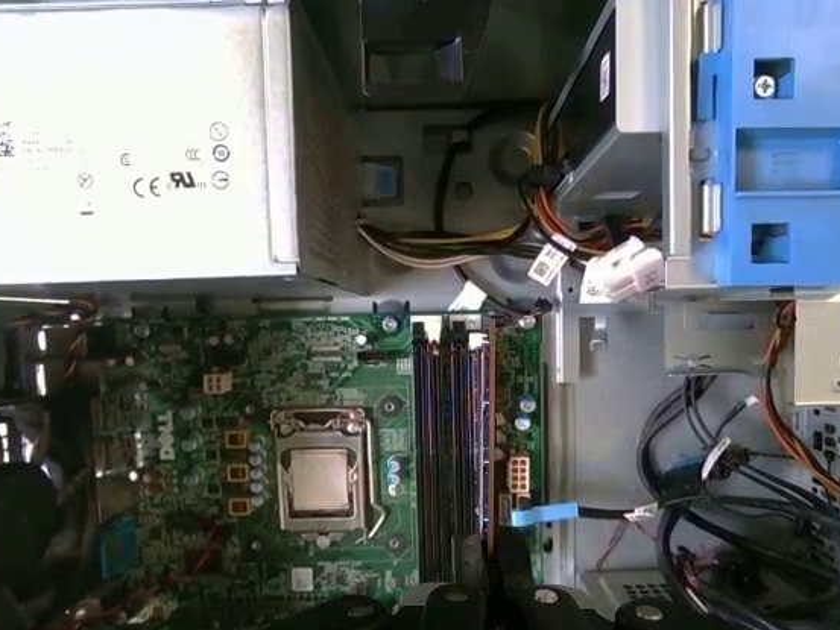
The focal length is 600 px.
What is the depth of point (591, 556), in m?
0.343
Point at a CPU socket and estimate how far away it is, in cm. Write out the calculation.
Position in the image: (324, 444)
Edges: (322, 408), (333, 532)
Size in pixels = √((333 - 322)² + (532 - 408)²) = 124 px
Physical size ≈ 6.7 cm
Distance = focal length × physical size / size in pixels = 600 × 6.7 / 124 = 32.4 cm
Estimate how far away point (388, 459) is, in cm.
32.4
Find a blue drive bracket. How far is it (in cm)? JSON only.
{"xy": [786, 87], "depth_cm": 16.0}
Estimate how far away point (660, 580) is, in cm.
32.6
